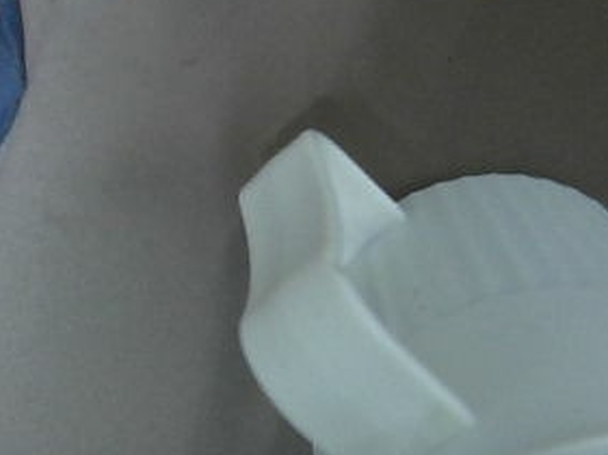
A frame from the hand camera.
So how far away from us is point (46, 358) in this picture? Close to 21.9 cm.
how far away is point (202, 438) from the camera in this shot Around 23.0 cm.
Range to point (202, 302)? 21.5 cm, roughly.
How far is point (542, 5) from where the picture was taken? It's about 19.3 cm away.
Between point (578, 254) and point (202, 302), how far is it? Roughly 8.1 cm in a straight line.
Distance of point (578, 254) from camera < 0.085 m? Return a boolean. False
